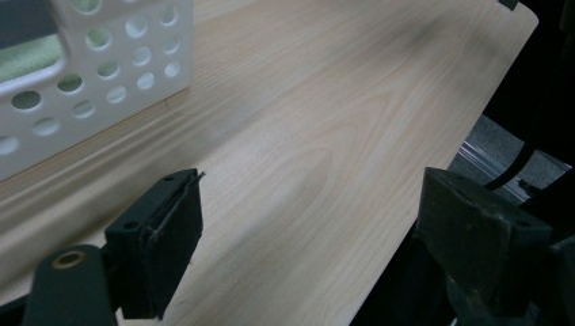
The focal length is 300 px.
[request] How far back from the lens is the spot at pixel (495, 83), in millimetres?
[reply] 259 millimetres.
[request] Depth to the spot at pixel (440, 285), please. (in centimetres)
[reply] 23.7 centimetres.
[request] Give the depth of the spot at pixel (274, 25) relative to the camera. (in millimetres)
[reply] 225 millimetres.
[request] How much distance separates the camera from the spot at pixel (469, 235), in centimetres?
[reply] 7.3 centimetres.
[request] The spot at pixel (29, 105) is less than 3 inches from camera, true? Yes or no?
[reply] No.
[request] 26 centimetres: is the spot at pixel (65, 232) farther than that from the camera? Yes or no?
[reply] No.
